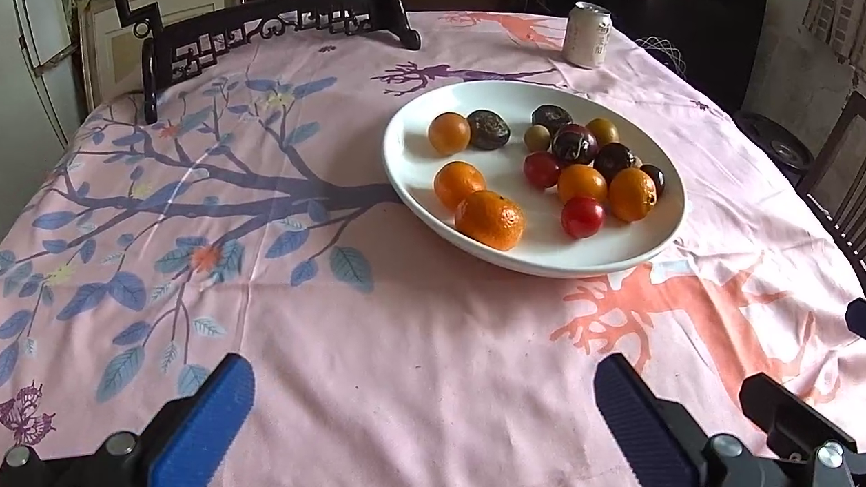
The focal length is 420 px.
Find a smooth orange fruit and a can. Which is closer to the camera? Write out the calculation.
Smooth orange fruit: pixel (492, 219), depth ≈ 25.9 cm
Can: pixel (588, 23), depth ≈ 50.7 cm
Compare the depths: 25.9 < 50.7
Closer: smooth orange fruit
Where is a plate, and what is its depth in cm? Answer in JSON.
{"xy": [546, 250], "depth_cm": 29.1}
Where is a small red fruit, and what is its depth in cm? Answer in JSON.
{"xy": [581, 216], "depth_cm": 28.9}
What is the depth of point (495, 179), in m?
0.345
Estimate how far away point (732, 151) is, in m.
0.405
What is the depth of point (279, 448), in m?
0.193
